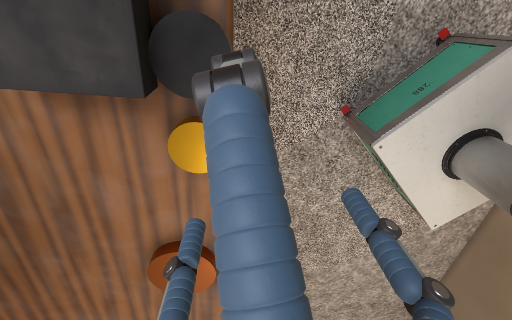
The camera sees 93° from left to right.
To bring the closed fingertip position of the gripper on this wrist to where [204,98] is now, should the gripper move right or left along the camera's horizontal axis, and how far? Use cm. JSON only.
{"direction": "left", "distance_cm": 1.8}

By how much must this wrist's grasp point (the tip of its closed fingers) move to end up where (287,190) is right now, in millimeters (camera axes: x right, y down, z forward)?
(158, 149, 1088)

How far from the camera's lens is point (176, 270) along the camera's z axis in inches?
6.08

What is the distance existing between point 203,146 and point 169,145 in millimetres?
39

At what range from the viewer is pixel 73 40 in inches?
7.93

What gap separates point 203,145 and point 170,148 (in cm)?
3.9

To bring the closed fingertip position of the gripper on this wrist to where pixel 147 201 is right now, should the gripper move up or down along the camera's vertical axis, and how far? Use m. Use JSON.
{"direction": "down", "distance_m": 0.050}

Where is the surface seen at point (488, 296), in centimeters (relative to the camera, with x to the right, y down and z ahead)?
(137.1, 80.5, 143.3)

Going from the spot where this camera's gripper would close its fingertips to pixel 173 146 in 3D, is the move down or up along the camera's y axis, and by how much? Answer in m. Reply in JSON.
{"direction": "up", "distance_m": 0.025}

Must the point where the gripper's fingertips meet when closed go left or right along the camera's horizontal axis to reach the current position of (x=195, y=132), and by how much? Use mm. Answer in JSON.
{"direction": "left", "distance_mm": 74}

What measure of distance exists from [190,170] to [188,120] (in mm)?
63

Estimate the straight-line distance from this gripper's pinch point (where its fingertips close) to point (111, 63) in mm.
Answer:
165

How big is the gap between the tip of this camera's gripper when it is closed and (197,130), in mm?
130

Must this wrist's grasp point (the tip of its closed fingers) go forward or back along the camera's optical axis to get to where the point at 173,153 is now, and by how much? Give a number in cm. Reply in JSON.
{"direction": "forward", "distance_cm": 11.2}

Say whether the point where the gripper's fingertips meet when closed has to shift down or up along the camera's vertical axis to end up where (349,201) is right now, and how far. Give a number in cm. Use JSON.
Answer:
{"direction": "down", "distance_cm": 2.1}

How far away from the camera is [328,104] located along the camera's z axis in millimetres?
1043

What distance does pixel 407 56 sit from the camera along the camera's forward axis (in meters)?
0.963

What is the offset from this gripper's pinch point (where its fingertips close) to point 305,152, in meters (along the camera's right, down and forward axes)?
(0.230, -0.045, 0.979)

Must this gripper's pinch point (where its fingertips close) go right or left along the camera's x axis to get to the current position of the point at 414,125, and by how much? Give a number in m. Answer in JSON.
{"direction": "right", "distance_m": 0.491}

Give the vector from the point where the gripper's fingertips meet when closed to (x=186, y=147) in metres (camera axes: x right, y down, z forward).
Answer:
(-0.087, -0.024, 0.109)
